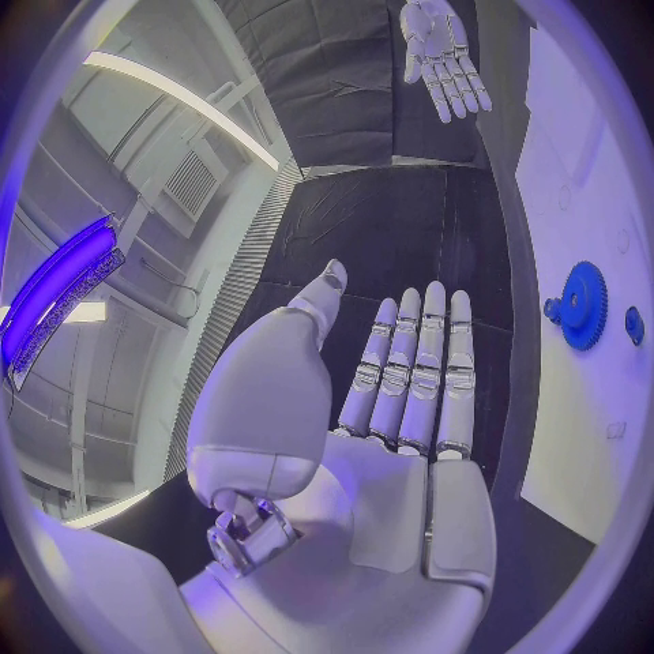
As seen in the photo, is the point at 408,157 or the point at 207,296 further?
the point at 207,296

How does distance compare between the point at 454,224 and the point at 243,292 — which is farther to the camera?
the point at 243,292

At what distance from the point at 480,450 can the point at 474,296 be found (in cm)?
49.7

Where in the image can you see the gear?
(583,304)

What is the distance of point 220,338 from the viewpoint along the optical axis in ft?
3.992

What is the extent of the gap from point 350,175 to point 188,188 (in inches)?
60.46

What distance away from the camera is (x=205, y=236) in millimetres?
1573

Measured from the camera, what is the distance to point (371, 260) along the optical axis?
841 mm

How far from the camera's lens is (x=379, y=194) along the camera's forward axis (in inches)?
35.98

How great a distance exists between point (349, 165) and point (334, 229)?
0.400 m

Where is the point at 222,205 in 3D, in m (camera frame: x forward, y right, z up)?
(1.642, -1.166, 1.072)

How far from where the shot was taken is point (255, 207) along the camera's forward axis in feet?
4.983

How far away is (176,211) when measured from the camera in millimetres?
1252

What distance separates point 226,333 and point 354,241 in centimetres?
98.8

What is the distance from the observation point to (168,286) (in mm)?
1413

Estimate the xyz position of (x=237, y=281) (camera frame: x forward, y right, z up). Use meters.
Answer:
(1.329, -0.726, 0.295)

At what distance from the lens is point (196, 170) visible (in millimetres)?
1279

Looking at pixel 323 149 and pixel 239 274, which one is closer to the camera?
pixel 323 149
